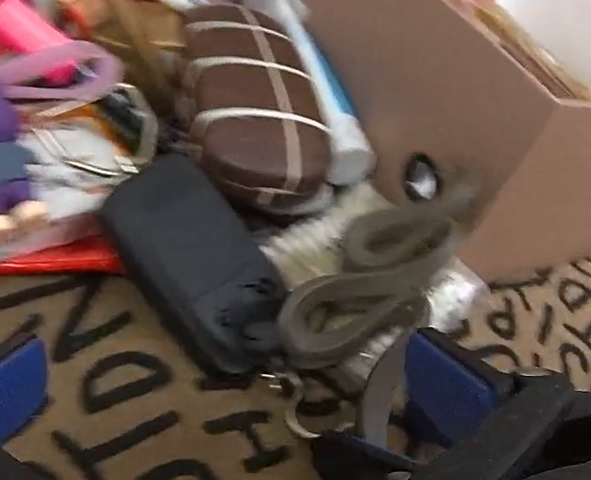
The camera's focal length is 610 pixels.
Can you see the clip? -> yes
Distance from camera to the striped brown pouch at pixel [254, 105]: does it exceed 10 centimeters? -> yes
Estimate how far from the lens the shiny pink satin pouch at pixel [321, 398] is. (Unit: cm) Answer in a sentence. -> This photo doesn't show any shiny pink satin pouch.
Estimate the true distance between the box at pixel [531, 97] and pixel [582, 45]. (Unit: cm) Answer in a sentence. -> In the real scene, the box at pixel [531, 97] and pixel [582, 45] are separated by 33.3 centimeters, point to point.
